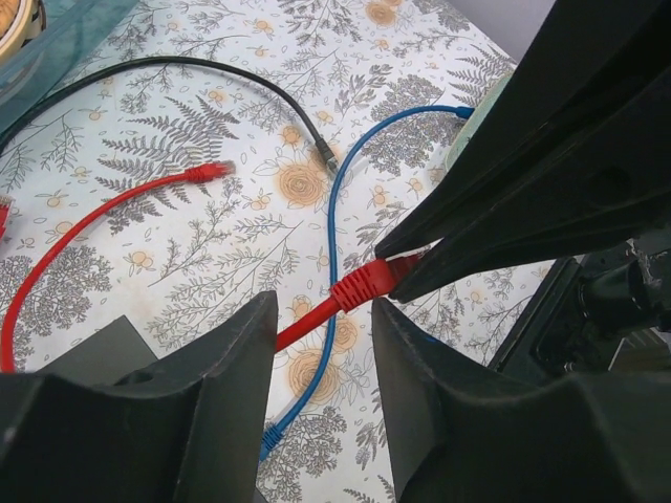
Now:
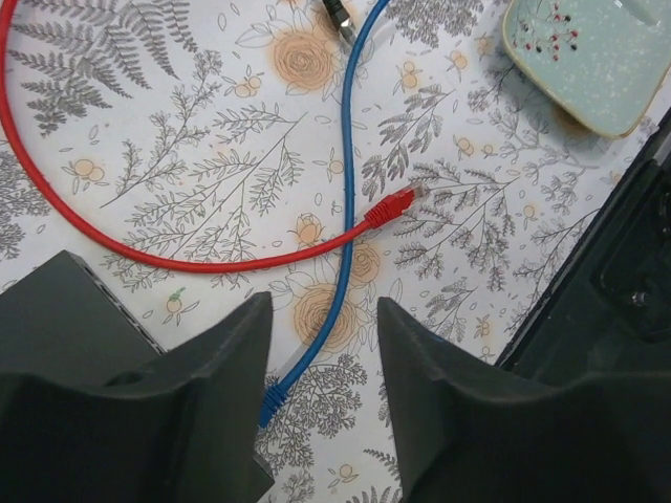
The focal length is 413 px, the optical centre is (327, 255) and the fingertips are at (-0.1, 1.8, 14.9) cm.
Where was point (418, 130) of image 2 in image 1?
[386, 234]
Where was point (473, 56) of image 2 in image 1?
[427, 181]
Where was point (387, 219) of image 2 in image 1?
[364, 293]
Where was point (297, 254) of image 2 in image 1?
[293, 324]
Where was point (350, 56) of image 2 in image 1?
[334, 181]
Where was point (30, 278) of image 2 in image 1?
[93, 337]
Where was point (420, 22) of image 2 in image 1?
[387, 158]
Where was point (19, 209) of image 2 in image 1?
[89, 286]
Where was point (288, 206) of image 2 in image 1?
[287, 289]
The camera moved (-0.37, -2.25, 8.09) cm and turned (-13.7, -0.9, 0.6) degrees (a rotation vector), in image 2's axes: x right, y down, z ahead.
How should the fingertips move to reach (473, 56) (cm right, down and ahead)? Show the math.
In image 1: (427, 181)
Lens distortion: small, but the point shifts too little to triangulate reliably
Depth ~ 31.2 cm
Right of the camera ~ 11.2 cm
Down from the camera ~ -15.2 cm
From the fingertips = (right, down, depth) - fingertips = (11.2, -15.2, 31.2) - (-0.1, 1.8, 14.9) = (11.3, -17.0, 16.3) cm
Would the fingertips close on that exact spot? no
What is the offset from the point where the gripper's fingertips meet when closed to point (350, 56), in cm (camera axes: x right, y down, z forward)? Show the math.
In image 1: (334, 181)
Lens distortion: small, but the point shifts too little to triangulate reliably
Depth ~ 27.2 cm
Right of the camera = (x - centre x) * depth / focal length = (350 - 327) * 27.2 / 413 = 1.5 cm
Down from the camera = (y - centre y) * depth / focal length = (56 - 255) * 27.2 / 413 = -13.1 cm
From the fingertips = (right, down, depth) - fingertips = (1.5, -13.1, 27.2) - (-0.1, 1.8, 14.9) = (1.6, -14.9, 12.3) cm
Would the fingertips close on that exact spot? no
